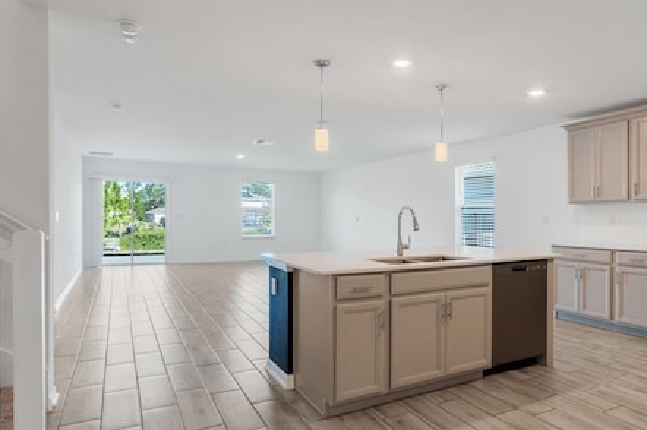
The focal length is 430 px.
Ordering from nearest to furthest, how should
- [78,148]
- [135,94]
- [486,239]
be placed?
[135,94] → [486,239] → [78,148]

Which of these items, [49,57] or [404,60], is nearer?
[49,57]

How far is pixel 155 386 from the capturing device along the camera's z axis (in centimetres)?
314

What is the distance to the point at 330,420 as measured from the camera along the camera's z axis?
8.34 feet

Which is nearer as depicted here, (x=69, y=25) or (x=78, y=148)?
(x=69, y=25)

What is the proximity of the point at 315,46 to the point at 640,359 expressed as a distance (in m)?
3.70

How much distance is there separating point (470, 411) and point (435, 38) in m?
2.45

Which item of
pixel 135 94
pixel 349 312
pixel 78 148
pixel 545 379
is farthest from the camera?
pixel 78 148

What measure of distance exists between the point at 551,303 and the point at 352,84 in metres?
2.59

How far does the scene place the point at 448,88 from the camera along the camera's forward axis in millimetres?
4024

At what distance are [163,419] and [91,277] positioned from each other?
6.76 m

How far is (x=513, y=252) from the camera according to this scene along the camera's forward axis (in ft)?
11.7

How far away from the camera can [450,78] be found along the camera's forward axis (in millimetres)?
3731

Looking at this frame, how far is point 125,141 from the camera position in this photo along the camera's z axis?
24.5 ft

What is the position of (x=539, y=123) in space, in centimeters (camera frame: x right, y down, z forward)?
(278, -117, 535)

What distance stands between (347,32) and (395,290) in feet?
5.65

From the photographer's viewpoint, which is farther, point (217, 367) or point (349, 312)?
point (217, 367)

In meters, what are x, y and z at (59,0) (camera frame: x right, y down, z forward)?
(-1.50, -1.22, 2.68)

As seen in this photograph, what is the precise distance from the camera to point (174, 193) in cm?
1047

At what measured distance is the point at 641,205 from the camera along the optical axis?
4409 mm

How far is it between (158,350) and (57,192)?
2.94 meters

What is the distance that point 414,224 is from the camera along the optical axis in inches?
137

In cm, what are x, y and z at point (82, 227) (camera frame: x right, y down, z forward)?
(-500, 28, 963)
